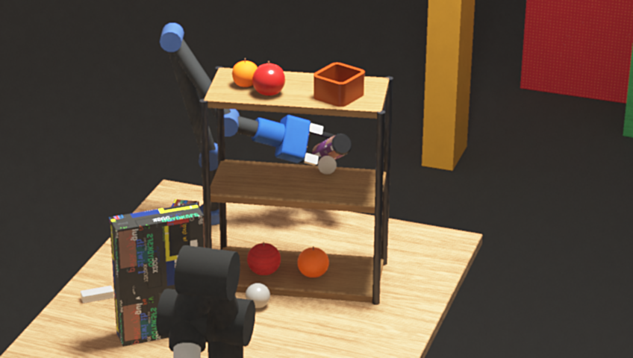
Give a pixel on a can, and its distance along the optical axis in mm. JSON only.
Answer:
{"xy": [334, 147], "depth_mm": 3866}

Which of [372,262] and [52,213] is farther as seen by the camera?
[52,213]

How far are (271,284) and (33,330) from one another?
1.830 ft

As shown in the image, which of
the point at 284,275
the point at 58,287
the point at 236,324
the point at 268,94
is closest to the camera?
the point at 236,324

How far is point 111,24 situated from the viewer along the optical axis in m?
7.425

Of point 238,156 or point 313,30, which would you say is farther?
point 313,30

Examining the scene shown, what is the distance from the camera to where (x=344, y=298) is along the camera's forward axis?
3.697 m

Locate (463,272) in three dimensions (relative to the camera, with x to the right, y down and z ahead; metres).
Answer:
(0.350, 0.224, 3.817)

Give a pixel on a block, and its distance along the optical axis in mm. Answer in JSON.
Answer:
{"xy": [97, 294], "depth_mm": 3684}

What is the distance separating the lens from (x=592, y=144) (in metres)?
6.349

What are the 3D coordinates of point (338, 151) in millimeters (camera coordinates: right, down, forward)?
(53, -68, 3867)

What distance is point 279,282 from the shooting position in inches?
147.19

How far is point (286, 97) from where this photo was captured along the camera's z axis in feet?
11.568

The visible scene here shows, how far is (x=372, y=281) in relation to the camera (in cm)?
374.4

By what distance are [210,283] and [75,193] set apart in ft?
9.852

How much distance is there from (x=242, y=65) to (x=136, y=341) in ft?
2.154

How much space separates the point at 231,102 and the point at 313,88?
19.4 cm

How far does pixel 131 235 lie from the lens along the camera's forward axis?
340.6cm

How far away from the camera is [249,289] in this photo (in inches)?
143.64
